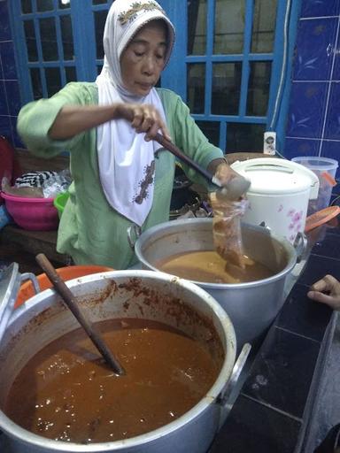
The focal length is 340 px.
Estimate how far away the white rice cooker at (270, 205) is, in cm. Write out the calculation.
Edges: (236, 171), (313, 172)
Actual size across the line of sight ≈ 25.6 cm
Size in pixels = √((313 − 236)² + (172 − 171)²) = 77 px
Depth = focal length × actual size ÷ size in pixels = 340 × 25.6 ÷ 77 = 113.0 cm
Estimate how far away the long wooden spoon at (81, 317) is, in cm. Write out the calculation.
Edges: (37, 254), (120, 374)
Actual size across the line of sight ≈ 31.1 cm
Size in pixels = √((120 − 37)² + (374 − 254)²) = 146 px
Depth = focal length × actual size ÷ size in pixels = 340 × 31.1 ÷ 146 = 72.4 cm
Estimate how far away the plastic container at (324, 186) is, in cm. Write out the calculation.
Edges: (309, 156), (309, 214)
Actual size across the line of sight ≈ 31.9 cm
Size in pixels = 214 − 156 = 58 px
Depth = focal length × actual size ÷ size in pixels = 340 × 31.9 ÷ 58 = 187.0 cm
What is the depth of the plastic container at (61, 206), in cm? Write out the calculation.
Edges: (68, 191), (58, 217)
Actual size across the line of sight ≈ 17.9 cm
Size in pixels = √((68 − 58)² + (217 − 191)²) = 28 px
Depth = focal length × actual size ÷ size in pixels = 340 × 17.9 ÷ 28 = 217.4 cm
